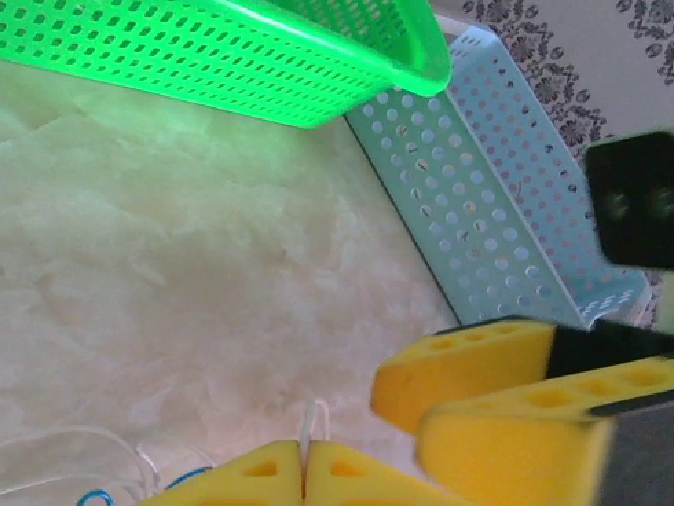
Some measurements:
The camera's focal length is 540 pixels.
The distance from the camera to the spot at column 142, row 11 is 0.219 metres.
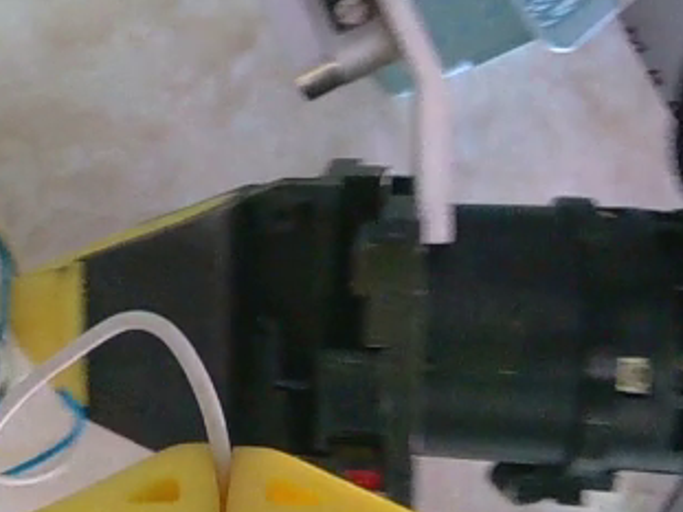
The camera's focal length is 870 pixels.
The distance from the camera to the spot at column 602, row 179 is 0.495 metres.
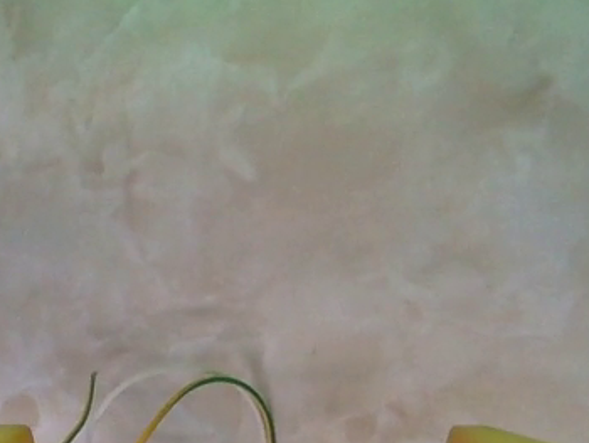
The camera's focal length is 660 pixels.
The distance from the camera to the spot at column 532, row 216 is 0.156 metres.
